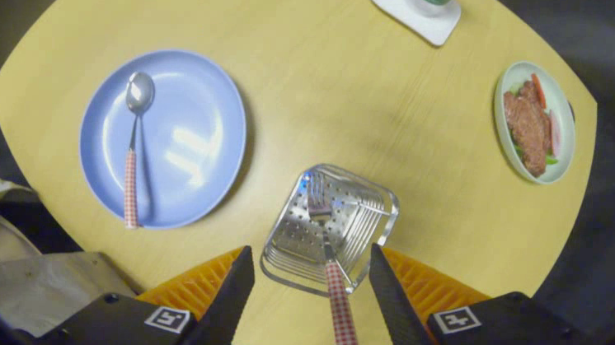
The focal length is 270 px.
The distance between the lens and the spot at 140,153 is eleven inches.
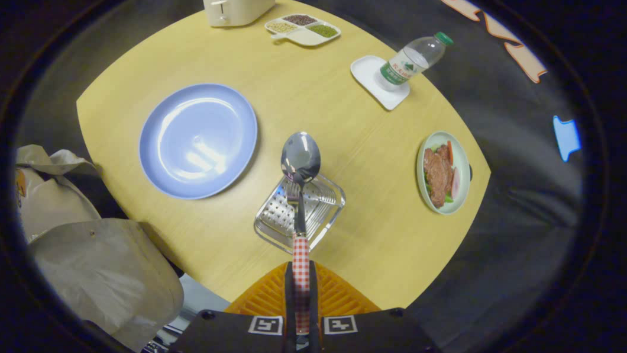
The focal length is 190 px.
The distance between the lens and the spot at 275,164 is twelve inches.
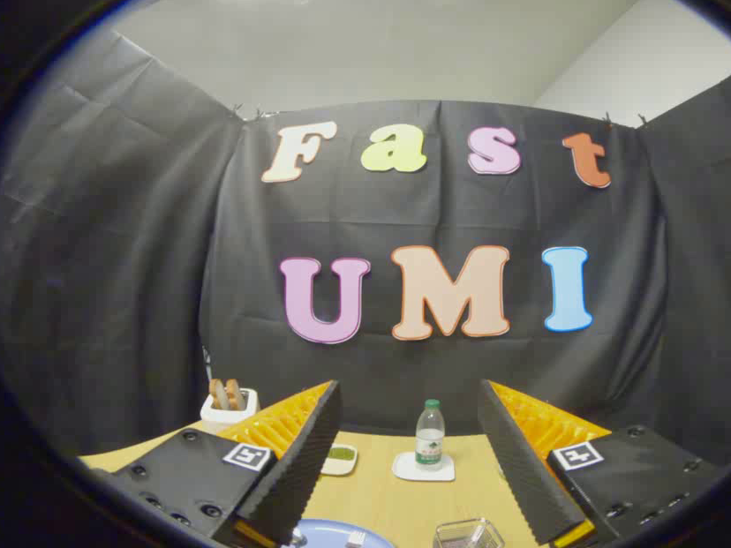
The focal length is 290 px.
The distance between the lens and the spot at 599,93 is forty inches.
